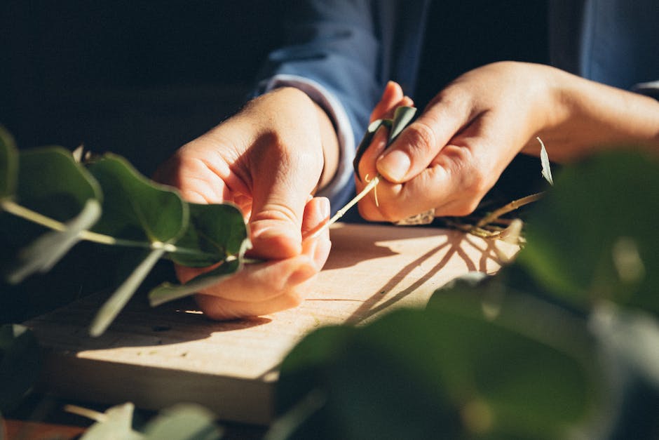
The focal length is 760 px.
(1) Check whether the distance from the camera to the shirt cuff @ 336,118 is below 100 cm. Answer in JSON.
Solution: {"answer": true}
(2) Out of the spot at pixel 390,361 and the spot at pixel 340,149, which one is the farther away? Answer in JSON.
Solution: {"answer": "spot at pixel 340,149"}
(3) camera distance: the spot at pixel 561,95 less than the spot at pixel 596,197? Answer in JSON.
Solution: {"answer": false}
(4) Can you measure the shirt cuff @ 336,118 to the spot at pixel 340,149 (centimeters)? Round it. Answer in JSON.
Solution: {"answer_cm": 2}
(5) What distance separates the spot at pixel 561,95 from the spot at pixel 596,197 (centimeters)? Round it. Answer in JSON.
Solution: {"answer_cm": 31}
